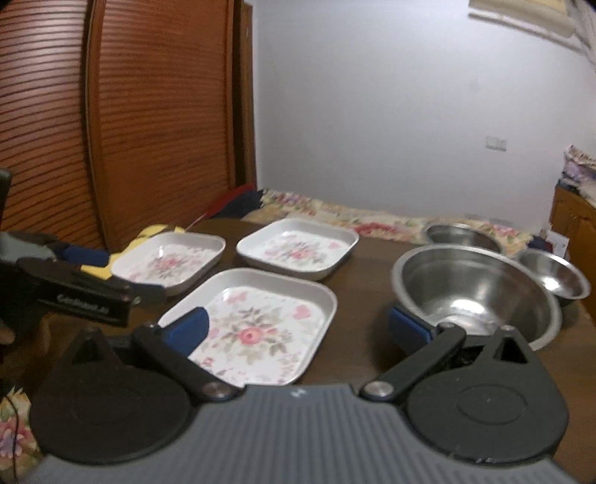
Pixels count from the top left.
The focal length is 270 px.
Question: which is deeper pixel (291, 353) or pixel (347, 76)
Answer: Measured from the camera, the farther of pixel (291, 353) and pixel (347, 76) is pixel (347, 76).

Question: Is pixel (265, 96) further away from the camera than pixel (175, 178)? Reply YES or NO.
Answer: YES

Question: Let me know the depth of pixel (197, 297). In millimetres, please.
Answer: The camera sees pixel (197, 297) at a depth of 280 millimeters.

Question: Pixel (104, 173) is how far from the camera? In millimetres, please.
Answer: The z-distance from the camera to pixel (104, 173) is 662 millimeters.

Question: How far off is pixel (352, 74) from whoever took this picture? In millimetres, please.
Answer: By my estimate, pixel (352, 74) is 1721 millimeters from the camera.

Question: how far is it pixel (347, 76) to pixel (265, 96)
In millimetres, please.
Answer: Pixel (265, 96) lies at a distance from pixel (347, 76) of about 711 millimeters.

